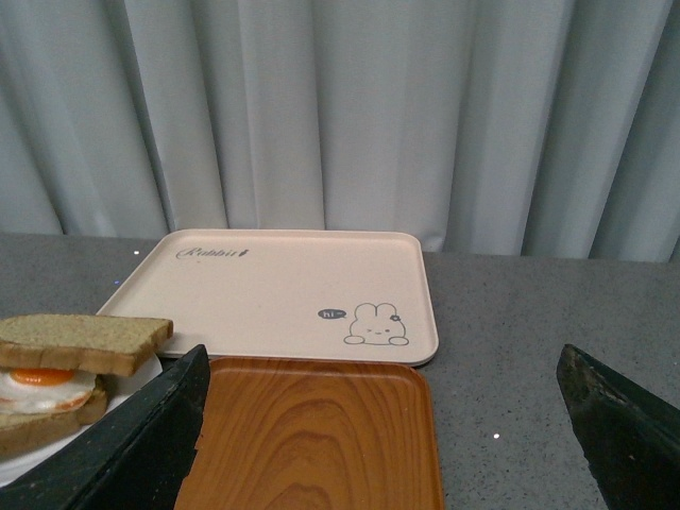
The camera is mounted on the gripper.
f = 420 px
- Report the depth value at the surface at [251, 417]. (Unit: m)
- I'd estimate 0.368 m.
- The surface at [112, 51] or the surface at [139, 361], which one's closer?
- The surface at [139, 361].
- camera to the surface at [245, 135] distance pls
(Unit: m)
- Estimated at 0.570 m.
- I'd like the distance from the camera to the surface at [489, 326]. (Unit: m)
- Close to 0.471 m.
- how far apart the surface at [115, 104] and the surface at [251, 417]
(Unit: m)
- Roughly 0.445 m.
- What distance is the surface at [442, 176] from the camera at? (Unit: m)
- 0.573 m, roughly.
